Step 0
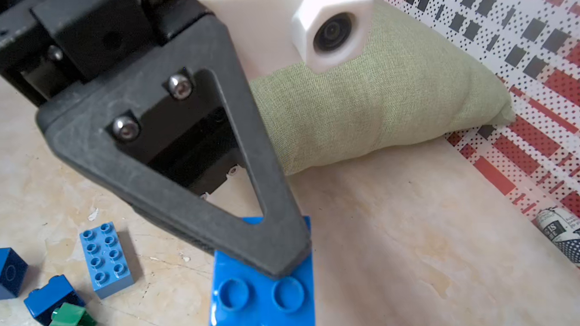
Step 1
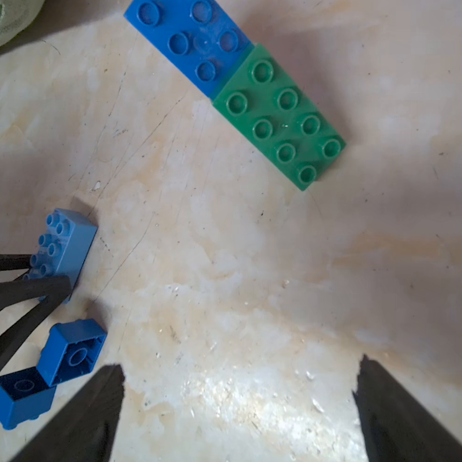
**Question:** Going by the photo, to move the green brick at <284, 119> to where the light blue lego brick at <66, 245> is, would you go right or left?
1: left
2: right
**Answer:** 1

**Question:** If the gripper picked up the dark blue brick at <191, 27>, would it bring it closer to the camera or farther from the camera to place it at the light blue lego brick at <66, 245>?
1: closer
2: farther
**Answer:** 2

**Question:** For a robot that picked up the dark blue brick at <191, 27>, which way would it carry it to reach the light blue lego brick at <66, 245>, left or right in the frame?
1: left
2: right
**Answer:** 1

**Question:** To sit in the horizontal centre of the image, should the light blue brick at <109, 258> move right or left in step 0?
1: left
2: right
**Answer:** 2

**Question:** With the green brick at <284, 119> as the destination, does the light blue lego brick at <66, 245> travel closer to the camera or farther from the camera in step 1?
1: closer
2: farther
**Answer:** 1

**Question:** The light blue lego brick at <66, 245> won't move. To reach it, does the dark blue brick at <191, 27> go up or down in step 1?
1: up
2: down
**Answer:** 2

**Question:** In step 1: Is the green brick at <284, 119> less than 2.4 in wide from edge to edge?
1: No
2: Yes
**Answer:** 2

